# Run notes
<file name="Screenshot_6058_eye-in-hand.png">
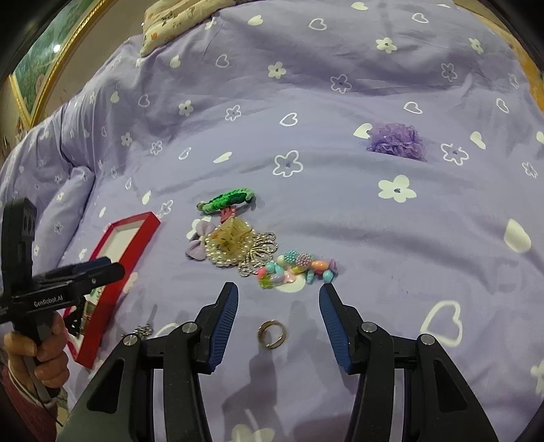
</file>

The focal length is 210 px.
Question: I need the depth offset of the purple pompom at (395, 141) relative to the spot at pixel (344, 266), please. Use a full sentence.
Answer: Relative to the spot at pixel (344, 266), the purple pompom at (395, 141) is further back by 3.8 cm.

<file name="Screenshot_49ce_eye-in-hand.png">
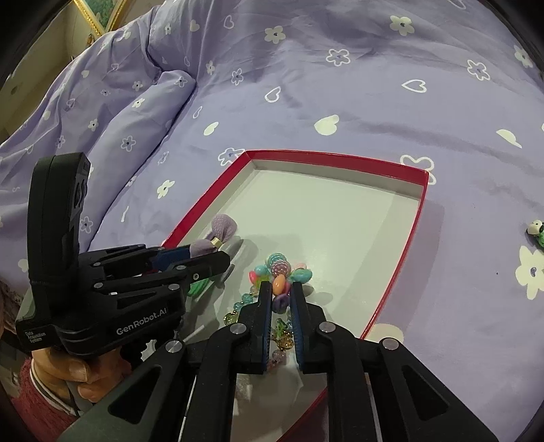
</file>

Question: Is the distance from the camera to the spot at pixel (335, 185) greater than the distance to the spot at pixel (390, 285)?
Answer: yes

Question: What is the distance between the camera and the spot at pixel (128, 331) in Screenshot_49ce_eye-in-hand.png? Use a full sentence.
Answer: From where the picture was taken, the spot at pixel (128, 331) in Screenshot_49ce_eye-in-hand.png is about 7.7 cm away.

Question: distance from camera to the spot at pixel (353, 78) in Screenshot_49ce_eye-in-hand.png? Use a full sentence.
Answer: The range from the camera to the spot at pixel (353, 78) in Screenshot_49ce_eye-in-hand.png is 23.6 cm.

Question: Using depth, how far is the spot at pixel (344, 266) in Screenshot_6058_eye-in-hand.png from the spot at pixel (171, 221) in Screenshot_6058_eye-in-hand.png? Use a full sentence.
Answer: The Euclidean distance from the spot at pixel (344, 266) in Screenshot_6058_eye-in-hand.png to the spot at pixel (171, 221) in Screenshot_6058_eye-in-hand.png measures 27.4 cm.

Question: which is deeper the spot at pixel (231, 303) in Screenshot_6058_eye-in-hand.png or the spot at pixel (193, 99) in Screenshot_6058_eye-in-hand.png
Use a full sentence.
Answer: Of the spot at pixel (231, 303) in Screenshot_6058_eye-in-hand.png and the spot at pixel (193, 99) in Screenshot_6058_eye-in-hand.png, the more distant from the viewpoint is the spot at pixel (193, 99) in Screenshot_6058_eye-in-hand.png.

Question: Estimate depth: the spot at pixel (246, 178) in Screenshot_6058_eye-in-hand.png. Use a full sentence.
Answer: Along the camera's viewing axis, the spot at pixel (246, 178) in Screenshot_6058_eye-in-hand.png is 28.9 cm out.

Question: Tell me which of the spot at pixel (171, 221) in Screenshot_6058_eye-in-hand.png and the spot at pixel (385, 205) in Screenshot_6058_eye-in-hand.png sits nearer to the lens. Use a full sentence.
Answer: Of the spot at pixel (171, 221) in Screenshot_6058_eye-in-hand.png and the spot at pixel (385, 205) in Screenshot_6058_eye-in-hand.png, the lower depth value goes to the spot at pixel (385, 205) in Screenshot_6058_eye-in-hand.png.

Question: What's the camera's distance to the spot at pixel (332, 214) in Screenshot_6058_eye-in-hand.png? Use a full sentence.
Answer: Measured from the camera, the spot at pixel (332, 214) in Screenshot_6058_eye-in-hand.png is 20.1 cm away.

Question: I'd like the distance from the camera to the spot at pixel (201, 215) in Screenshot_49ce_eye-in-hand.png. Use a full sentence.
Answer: The spot at pixel (201, 215) in Screenshot_49ce_eye-in-hand.png has a depth from the camera of 23.1 cm.

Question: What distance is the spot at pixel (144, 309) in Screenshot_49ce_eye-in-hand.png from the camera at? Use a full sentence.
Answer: The depth of the spot at pixel (144, 309) in Screenshot_49ce_eye-in-hand.png is 8.5 cm.

